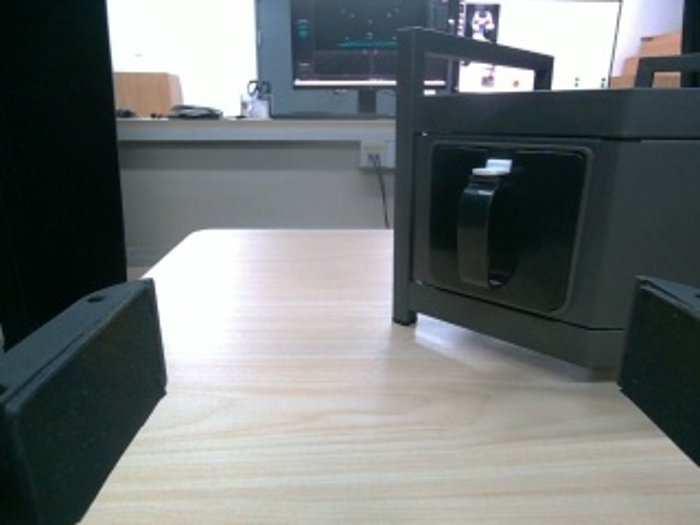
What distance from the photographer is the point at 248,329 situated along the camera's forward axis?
0.30 metres

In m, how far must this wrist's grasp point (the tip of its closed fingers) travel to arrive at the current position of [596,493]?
0.12

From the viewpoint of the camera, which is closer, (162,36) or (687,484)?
(687,484)

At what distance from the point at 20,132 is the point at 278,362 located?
126.9cm

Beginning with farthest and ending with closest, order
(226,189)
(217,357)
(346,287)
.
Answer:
(226,189)
(346,287)
(217,357)

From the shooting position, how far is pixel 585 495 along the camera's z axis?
169mm

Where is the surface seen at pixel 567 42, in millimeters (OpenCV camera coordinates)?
(792, -801, 1730)

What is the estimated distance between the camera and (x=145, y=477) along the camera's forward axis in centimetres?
17.3

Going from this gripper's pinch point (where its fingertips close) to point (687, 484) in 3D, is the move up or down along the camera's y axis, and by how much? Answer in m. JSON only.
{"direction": "down", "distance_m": 0.075}

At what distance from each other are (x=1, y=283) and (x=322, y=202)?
3.112 ft

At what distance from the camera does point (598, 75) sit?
5.781 feet

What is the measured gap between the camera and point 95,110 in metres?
1.20

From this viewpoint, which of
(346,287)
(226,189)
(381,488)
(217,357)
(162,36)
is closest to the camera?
(381,488)

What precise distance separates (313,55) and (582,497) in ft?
6.02

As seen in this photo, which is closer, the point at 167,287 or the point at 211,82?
the point at 167,287

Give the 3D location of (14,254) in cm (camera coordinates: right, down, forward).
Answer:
(-87.3, -2.0, 120.9)

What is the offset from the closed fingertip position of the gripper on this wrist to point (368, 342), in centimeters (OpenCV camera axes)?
(0.2, 4.2, 17.5)

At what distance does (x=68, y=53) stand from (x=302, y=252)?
1.07 m

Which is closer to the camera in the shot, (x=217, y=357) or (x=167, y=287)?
(x=217, y=357)

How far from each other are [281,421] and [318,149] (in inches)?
55.86

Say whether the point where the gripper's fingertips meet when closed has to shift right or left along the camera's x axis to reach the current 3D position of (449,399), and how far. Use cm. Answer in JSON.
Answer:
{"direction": "right", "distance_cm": 3.9}

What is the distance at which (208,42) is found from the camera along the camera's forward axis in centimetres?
335.7

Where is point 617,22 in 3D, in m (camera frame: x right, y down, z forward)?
(0.962, -0.861, 1.707)

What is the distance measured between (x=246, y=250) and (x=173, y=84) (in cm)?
348.7

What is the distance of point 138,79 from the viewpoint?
3.45 meters

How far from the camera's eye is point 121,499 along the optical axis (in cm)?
16.2

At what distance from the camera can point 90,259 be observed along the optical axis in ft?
4.22
